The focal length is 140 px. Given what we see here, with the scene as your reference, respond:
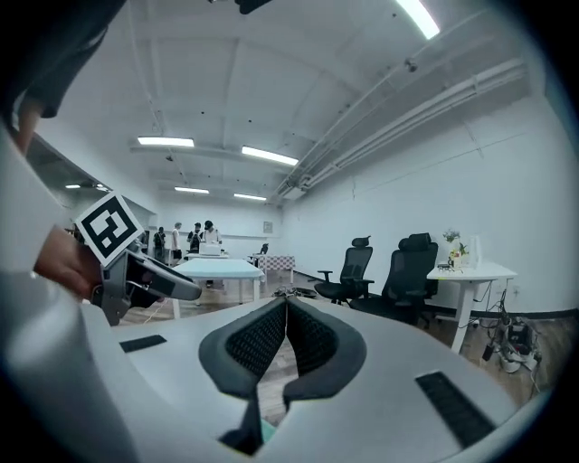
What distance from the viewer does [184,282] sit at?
162 millimetres

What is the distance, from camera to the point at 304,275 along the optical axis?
457.7 cm

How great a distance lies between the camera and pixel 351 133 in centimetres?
236.6

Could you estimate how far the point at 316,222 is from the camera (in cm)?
411.5

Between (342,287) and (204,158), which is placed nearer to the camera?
(342,287)

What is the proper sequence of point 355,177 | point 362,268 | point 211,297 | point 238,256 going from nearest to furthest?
point 362,268
point 211,297
point 355,177
point 238,256

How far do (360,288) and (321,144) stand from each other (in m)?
3.285

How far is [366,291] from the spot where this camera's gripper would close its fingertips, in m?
1.504

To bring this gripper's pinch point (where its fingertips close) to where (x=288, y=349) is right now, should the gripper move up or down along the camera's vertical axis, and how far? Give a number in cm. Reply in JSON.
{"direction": "down", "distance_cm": 107.1}

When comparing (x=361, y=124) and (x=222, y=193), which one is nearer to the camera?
(x=361, y=124)

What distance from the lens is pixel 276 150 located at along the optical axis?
350.2 cm

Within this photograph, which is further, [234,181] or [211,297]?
[234,181]

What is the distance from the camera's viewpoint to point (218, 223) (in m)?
5.414

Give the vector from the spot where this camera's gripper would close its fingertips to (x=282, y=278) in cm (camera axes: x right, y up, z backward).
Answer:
(-10.2, -147.5, -397.9)

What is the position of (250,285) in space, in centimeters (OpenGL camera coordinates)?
(-90.9, -140.7, -325.3)

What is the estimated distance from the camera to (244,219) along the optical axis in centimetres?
585.3

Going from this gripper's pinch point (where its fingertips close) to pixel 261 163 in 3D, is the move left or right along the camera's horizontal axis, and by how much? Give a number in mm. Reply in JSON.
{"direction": "left", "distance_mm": 710}

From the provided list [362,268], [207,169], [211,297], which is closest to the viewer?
[362,268]

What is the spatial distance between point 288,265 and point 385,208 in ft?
8.678

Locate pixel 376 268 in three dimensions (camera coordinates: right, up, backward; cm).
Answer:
(169.0, -72.0, -223.6)

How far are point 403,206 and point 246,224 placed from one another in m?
5.442

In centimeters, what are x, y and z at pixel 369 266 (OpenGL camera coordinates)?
(162.2, -71.6, -238.0)

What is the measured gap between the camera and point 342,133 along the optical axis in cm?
262.4

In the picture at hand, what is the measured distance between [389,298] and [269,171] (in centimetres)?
438.2

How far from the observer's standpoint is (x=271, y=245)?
619.7 centimetres

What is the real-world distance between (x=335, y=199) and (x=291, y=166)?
1.692 metres

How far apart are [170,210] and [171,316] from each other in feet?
16.694
